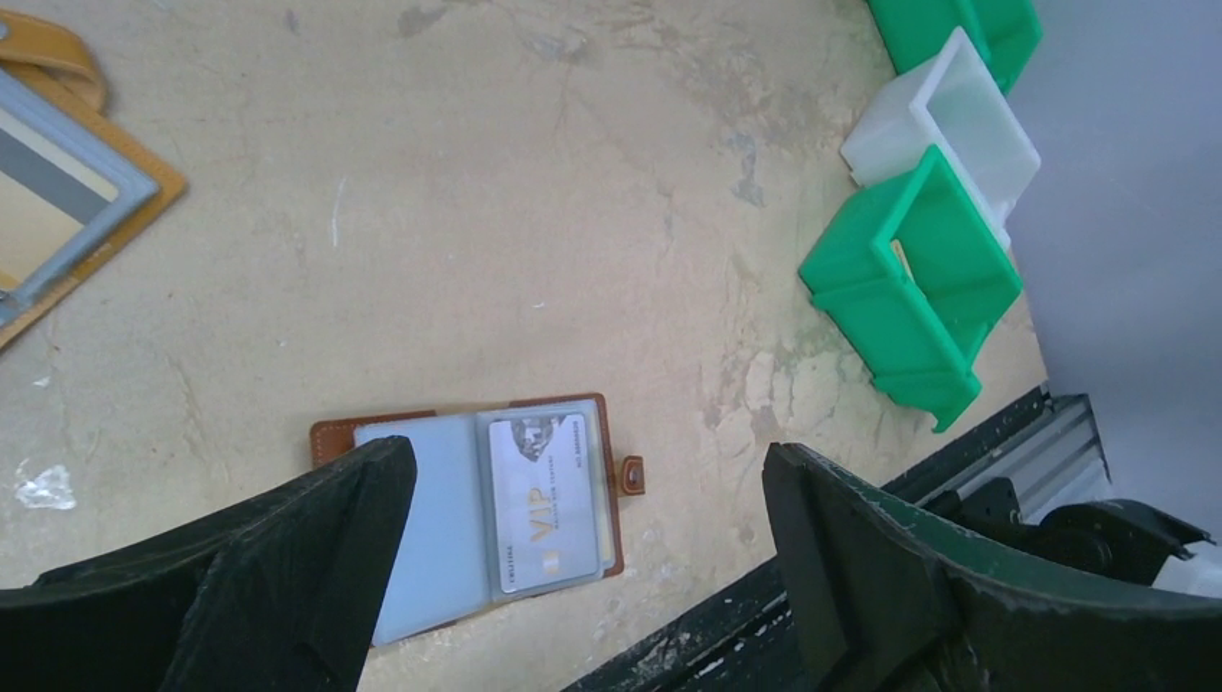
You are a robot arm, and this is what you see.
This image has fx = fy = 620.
If an object sitting exactly at the photo's centre swapped places with the white bin near [999, 162], which way would that object move, right or left? Right
To photograph it on a seamless paper sweep, which of the silvery-grey credit card near [541, 464] or the green bin near [888, 253] would need the shorter sheet? The silvery-grey credit card
Suppose a fan blew on the green bin near [888, 253] from the side that faces away from the centre of the picture. Which way would it get pushed, right or left? Left
